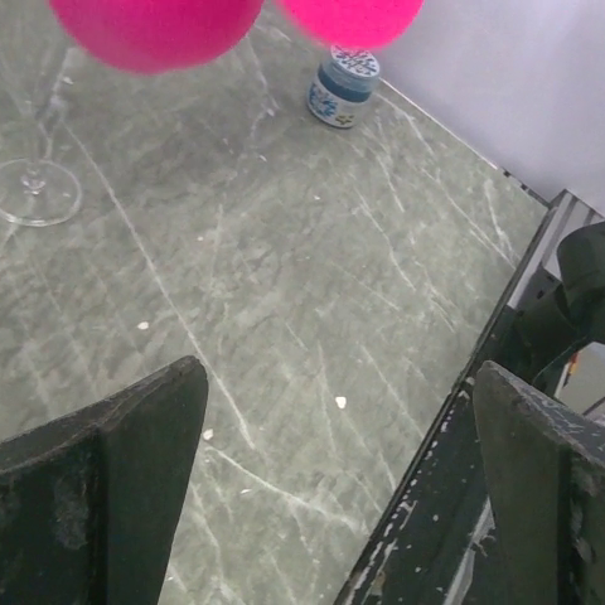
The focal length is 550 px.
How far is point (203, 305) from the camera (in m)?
0.425
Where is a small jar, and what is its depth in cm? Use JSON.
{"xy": [344, 82], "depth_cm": 57.5}
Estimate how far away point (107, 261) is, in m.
0.413
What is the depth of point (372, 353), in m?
0.466
